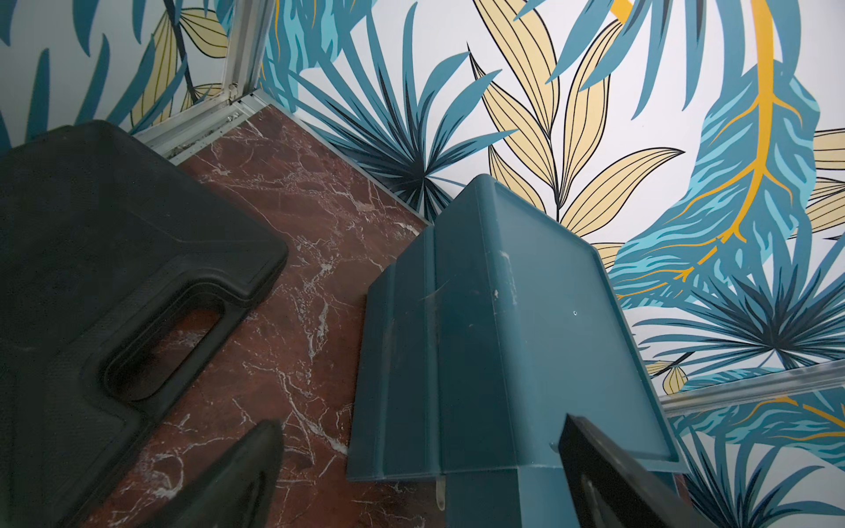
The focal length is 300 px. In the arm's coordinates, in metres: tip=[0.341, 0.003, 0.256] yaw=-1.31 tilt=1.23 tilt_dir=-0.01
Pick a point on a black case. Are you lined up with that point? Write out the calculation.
Black case: pixel (124, 246)
Spot straight below the gripper: (245, 480)
Gap right in the image ≈ -0.139 m
Gap up in the image ≈ 0.124 m
Image right, in the arm's axes = (cos(yaw), sin(yaw)) = (cos(-1.31), sin(-1.31)) = (0.258, -0.966)
Image up, in the arm's axes = (-sin(yaw), cos(yaw)) = (0.966, 0.258)
Move = gap right · image right + gap up · image up = -0.139 · (0.258, -0.966) + 0.124 · (0.966, 0.258) = (0.084, 0.166) m
New position = tip + move = (0.341, 0.003) + (0.084, 0.166) = (0.425, 0.169) m
Length of the move = √(0.084² + 0.166²) = 0.186 m
Lined up (within 0.02 m)? 0.186 ≥ 0.02, so no
